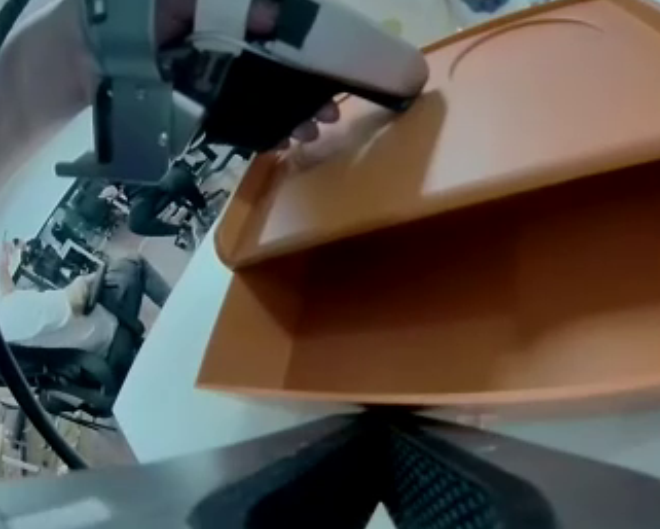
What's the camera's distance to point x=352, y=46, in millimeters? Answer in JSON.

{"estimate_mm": 119}

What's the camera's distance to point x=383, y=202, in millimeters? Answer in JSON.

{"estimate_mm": 119}

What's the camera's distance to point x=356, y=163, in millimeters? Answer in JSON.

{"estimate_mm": 146}

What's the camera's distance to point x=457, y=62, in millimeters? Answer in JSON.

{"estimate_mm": 147}

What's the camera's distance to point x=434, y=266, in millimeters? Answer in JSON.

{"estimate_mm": 159}

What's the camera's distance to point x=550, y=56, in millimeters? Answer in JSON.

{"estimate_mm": 106}

